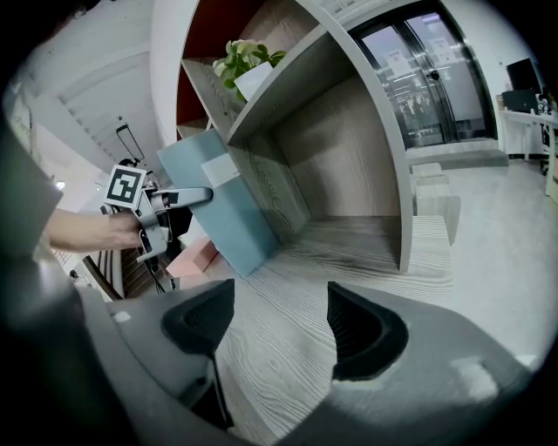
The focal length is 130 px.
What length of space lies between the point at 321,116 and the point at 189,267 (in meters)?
0.59

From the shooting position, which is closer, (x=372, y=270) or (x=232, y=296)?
(x=232, y=296)

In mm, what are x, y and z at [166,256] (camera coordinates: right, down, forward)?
(-1312, 447, 1232)

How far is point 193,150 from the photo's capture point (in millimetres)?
217

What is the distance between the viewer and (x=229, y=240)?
26.6 centimetres

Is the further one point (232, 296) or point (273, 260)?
point (273, 260)

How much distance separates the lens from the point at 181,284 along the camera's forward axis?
39.4 cm

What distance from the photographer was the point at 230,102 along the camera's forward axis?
233mm

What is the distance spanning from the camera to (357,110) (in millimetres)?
163

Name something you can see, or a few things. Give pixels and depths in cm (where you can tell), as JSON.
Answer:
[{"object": "blue box", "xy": [231, 206], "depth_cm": 26.6}, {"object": "upright divider", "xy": [398, 174]}]

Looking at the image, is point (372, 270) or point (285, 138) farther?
point (285, 138)

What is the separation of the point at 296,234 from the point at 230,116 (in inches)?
12.90

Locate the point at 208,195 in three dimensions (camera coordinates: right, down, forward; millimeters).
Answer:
(-130, -42, 224)

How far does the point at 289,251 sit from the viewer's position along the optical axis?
29.6 centimetres

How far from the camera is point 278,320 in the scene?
0.527 ft

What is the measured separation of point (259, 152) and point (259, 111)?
0.384ft

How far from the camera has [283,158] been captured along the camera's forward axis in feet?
1.07

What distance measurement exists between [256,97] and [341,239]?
275mm
